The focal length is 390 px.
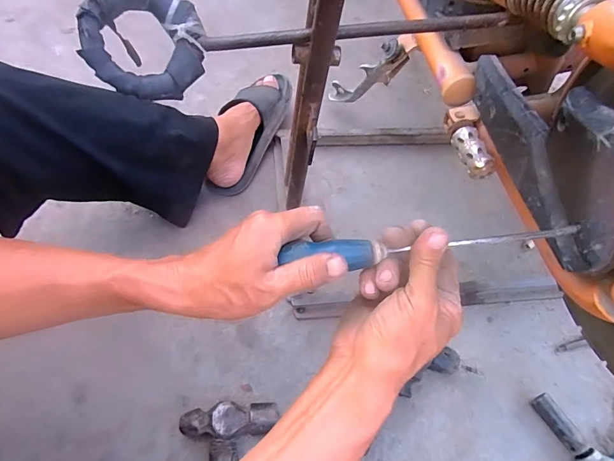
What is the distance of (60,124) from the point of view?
1.365ft

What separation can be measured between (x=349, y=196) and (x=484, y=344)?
1.090 ft

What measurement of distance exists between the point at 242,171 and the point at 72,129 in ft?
0.916

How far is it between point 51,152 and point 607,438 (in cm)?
81.6

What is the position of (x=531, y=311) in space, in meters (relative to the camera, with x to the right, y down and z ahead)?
(0.369, 0.132, 0.640)

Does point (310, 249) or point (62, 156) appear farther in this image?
point (62, 156)

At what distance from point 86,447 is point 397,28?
0.626 meters

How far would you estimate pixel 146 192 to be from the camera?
554 millimetres

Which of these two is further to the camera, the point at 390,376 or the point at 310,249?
the point at 310,249

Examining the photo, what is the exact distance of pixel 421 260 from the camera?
303 millimetres

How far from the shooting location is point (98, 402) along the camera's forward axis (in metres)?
0.528

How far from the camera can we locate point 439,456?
0.526 meters

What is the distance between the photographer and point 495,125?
0.447 m

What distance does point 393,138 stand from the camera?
30.59 inches

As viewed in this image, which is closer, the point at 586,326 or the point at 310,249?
the point at 310,249

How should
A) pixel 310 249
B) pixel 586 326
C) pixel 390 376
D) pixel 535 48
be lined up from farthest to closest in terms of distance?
pixel 535 48
pixel 586 326
pixel 310 249
pixel 390 376

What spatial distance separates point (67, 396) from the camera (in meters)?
0.529

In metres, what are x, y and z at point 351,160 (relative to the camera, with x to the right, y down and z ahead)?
(0.086, -0.136, 0.757)

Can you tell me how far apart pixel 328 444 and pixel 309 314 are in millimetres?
336

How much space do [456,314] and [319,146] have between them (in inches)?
20.27

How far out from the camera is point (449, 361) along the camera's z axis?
557mm

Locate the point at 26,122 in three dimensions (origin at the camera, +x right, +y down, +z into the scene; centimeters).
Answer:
(-28.1, -10.8, 39.0)

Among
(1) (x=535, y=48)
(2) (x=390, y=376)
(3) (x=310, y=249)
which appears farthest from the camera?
(1) (x=535, y=48)
